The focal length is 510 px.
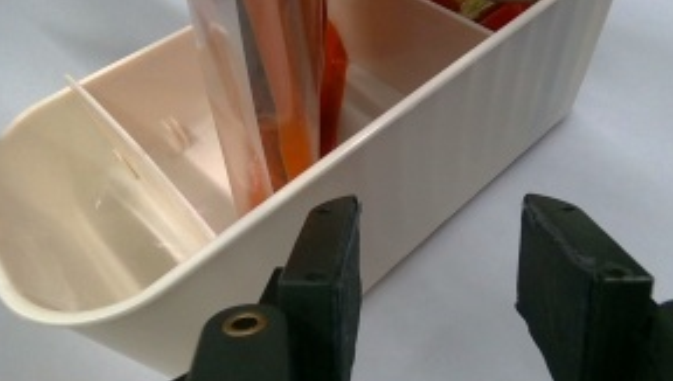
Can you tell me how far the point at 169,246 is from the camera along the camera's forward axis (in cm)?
22.4

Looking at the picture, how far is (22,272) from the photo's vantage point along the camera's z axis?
125 millimetres

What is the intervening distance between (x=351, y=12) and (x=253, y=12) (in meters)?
0.172

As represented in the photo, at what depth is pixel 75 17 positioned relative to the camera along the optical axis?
364 mm

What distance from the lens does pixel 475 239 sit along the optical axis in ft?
0.686

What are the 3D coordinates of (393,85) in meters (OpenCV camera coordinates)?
(0.031, -0.055, 0.265)

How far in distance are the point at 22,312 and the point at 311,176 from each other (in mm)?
65

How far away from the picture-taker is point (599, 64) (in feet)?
0.872

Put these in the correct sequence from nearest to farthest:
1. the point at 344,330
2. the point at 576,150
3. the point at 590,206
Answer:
1. the point at 344,330
2. the point at 590,206
3. the point at 576,150

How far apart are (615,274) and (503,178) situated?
0.164m

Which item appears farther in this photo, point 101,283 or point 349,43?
point 349,43

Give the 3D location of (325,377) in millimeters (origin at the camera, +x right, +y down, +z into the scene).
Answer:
(-1, 26, 71)

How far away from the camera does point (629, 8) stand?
292mm

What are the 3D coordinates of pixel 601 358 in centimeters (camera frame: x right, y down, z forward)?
(3.9, 2.5, 6.9)

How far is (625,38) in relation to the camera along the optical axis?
27.5 centimetres

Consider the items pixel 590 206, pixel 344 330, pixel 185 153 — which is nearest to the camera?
pixel 344 330

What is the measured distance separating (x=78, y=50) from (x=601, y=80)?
1.025 feet

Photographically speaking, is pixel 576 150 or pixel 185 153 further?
pixel 185 153

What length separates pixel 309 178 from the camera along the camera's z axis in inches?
4.80

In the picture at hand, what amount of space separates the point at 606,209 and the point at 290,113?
6.20 inches

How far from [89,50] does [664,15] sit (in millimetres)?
352

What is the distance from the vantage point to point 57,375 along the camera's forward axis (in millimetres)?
200

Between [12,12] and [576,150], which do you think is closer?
[576,150]
